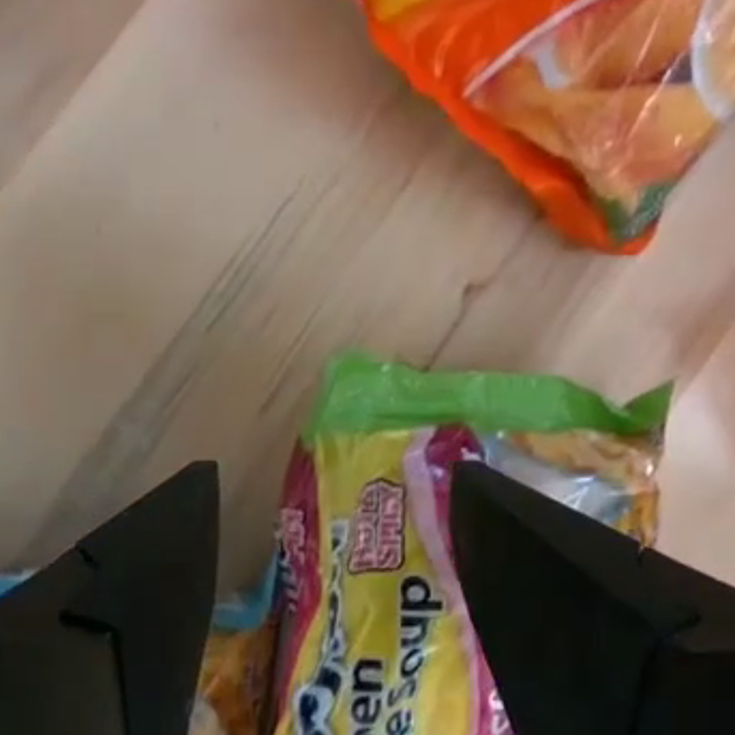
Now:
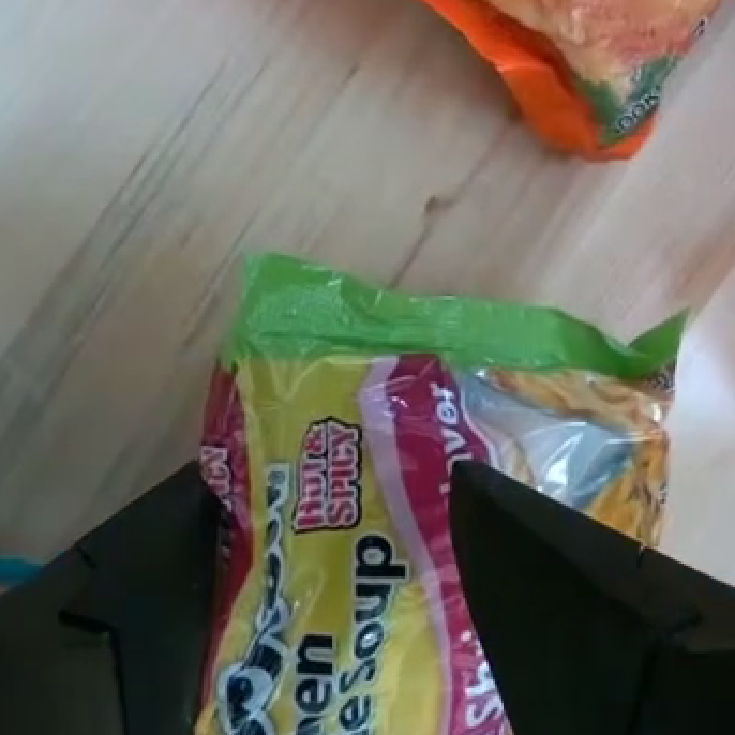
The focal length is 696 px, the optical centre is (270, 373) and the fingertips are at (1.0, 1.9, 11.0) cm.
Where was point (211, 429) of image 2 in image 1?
[290, 494]
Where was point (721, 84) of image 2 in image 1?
[712, 186]
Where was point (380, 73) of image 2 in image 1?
[429, 183]
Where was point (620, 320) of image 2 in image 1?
[624, 385]
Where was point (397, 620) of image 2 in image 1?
[435, 646]
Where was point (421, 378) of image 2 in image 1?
[453, 443]
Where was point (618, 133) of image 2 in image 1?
[627, 237]
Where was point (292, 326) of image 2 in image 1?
[353, 406]
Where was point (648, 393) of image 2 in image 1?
[641, 449]
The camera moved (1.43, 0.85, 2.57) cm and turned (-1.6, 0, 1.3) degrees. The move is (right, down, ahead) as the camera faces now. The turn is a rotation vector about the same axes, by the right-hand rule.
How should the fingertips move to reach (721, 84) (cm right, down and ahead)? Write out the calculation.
Same point in image 1: (712, 186)
Lens distortion: small
Corrected for the turn = (712, 186) rotated by (1.6, 0, -1.3) degrees = (711, 155)
Shift in y = 155 - 84 = 71 px
Pixels from centre = 155 - 373 = -218 px
Depth = (focal length × move down - pixels from centre × move ahead) / shift = (696 × 0.85 - (-218) × 2.57) / 71 = (591.6 - (-560.26)) / 71 = 1151.86 / 71 = 16.2 cm
Right of the camera ≈ 10.7 cm
Down from the camera ≈ -6.8 cm
Offset = (right, down, depth) - fingertips = (10.7, -6.8, 16.2) - (1.0, 1.9, 11.0) = (9.7, -8.7, 5.2) cm
Is that point where the fingertips would close? no
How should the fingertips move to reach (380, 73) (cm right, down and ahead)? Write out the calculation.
Same point in image 1: (429, 183)
Lens distortion: small
Corrected for the turn = (429, 183) rotated by (1.6, 0, -1.3) degrees = (426, 158)
Shift in y = 158 - 73 = 85 px
Pixels from centre = 158 - 373 = -215 px
Depth = (focal length × move down - pixels from centre × move ahead) / shift = (696 × 0.85 - (-215) × 2.57) / 85 = (591.6 - (-552.55)) / 85 = 1144.15 / 85 = 13.5 cm
Right of the camera = (x - centre x) × depth / focal length = (380 - 270) × 13.5 / 696 = 2.1 cm
Down from the camera = (y - centre y) × depth / focal length = (73 - 373) × 13.5 / 696 = -5.8 cm
Offset = (right, down, depth) - fingertips = (2.1, -5.8, 13.5) - (1.0, 1.9, 11.0) = (1.1, -7.7, 2.5) cm
Is that point where the fingertips would close? no
